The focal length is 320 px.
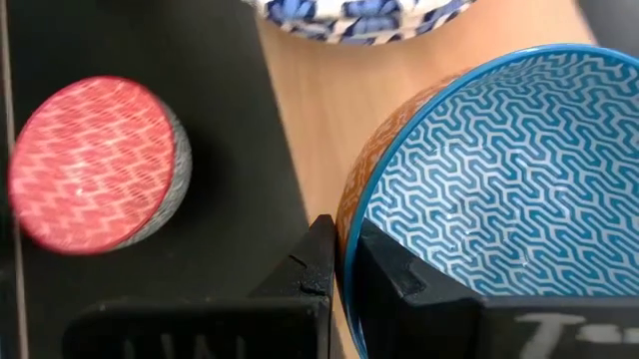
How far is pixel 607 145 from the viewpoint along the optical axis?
123mm

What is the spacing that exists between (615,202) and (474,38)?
0.12 m

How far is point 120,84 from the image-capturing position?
0.22 metres

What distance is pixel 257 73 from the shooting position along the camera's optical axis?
268 mm

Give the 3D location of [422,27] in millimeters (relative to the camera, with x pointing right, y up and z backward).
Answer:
(52, 76, -162)

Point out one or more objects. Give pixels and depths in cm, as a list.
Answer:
- bowl [449, 199]: 13.1 cm

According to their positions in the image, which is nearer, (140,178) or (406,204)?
(406,204)

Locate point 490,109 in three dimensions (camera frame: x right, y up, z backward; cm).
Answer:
(6.5, 2.7, -12.2)

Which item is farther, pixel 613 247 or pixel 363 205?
pixel 613 247

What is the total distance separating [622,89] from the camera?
0.363 feet

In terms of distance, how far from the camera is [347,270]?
8.6 cm

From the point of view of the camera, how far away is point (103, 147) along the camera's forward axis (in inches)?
10.28

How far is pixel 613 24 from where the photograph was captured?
22.9 centimetres

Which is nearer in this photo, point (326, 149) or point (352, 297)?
point (352, 297)

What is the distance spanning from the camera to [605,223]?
12.8cm

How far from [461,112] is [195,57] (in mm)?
241

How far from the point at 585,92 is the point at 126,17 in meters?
0.35

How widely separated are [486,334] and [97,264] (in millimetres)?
300
